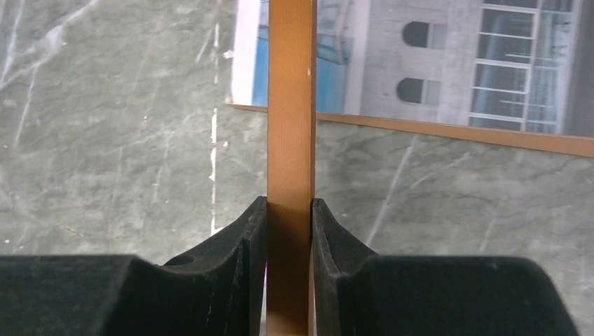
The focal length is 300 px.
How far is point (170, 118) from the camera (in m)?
0.210
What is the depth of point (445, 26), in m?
0.204
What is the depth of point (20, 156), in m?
0.213
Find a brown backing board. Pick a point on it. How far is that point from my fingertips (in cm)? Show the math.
Where the fingertips would meet: pixel (290, 204), depth ≈ 14.9 cm
Brown backing board: pixel (291, 14), depth ≈ 13.6 cm
Forward = object depth - fingertip depth = 13.6 - 14.9 = -1.3 cm
Right of the fingertips ≈ 0.1 cm
Down from the fingertips ≈ -8.7 cm
Straight-line distance = √(forward² + right² + down²) = √((-1.3)² + 0.1² + (-8.7)²) = 8.8 cm
